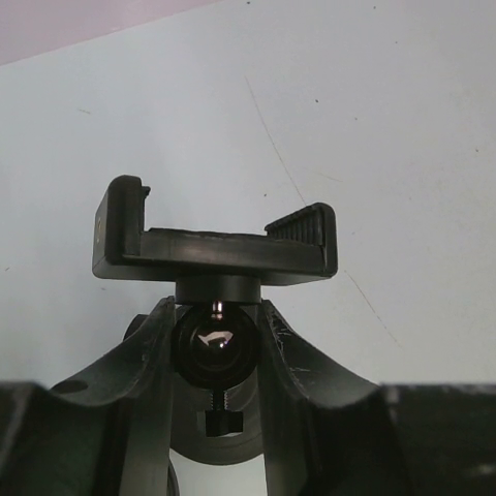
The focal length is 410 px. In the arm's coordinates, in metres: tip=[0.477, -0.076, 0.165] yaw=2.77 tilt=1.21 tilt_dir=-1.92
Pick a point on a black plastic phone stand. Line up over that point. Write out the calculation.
Black plastic phone stand: at (213, 248)
Where the gripper would land: (221, 299)
Error right in the picture ~ 0.000 m
Error up in the picture ~ 0.005 m
Picture right, in the arm's axes = (cos(yaw), sin(yaw)) = (cos(2.77), sin(2.77)) = (-0.932, 0.363)
Picture up, in the arm's axes = (-sin(yaw), cos(yaw)) = (-0.363, -0.932)
Move = error right * picture right + error up * picture up = 0.000 * (-0.932, 0.363) + 0.005 * (-0.363, -0.932) = (-0.002, -0.005) m
New position = tip + move = (0.477, -0.076) + (-0.002, -0.005) = (0.475, -0.081) m
Distance to move = sqrt((-0.002)**2 + (-0.005)**2) = 0.005 m
Lined up before the move (within 0.02 m)? 0.005 < 0.02, so yes
